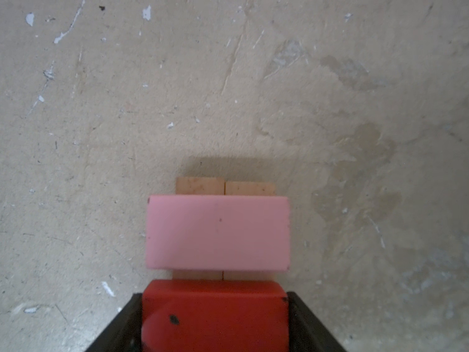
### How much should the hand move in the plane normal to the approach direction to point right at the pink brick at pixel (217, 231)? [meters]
right: 0.003 meters, up: 0.032 meters

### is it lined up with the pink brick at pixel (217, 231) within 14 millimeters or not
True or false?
false

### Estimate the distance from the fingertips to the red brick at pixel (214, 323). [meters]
0.011 meters

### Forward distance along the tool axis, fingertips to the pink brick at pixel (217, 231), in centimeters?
0.9 centimeters

